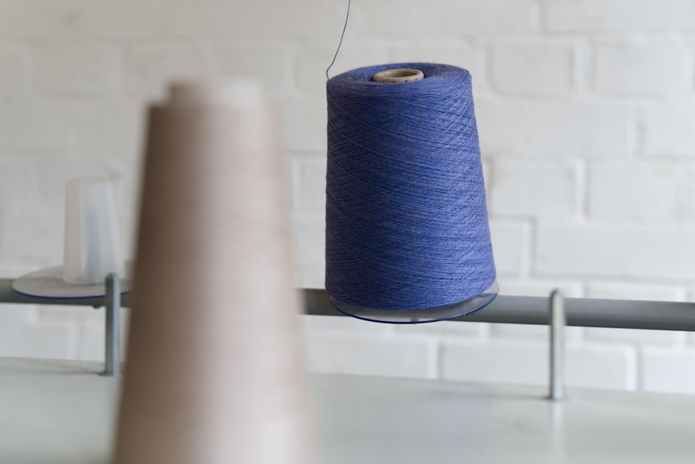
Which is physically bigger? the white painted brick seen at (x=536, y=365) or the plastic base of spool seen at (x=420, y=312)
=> Judging true size, the larger of the white painted brick seen at (x=536, y=365) and the plastic base of spool seen at (x=420, y=312) is the white painted brick.
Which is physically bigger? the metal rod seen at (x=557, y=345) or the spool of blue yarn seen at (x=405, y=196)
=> Judging true size, the larger of the metal rod seen at (x=557, y=345) and the spool of blue yarn seen at (x=405, y=196) is the spool of blue yarn.
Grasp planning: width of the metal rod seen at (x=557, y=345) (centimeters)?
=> The metal rod seen at (x=557, y=345) measures 1.0 cm across.
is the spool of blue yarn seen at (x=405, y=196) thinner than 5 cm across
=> no
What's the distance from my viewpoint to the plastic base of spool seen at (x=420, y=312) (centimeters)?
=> The camera is separated from the plastic base of spool seen at (x=420, y=312) by 96.2 cm.
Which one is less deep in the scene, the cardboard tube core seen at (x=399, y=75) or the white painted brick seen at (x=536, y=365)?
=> In this photo, of the cardboard tube core seen at (x=399, y=75) and the white painted brick seen at (x=536, y=365), the one closer to the camera is the cardboard tube core.
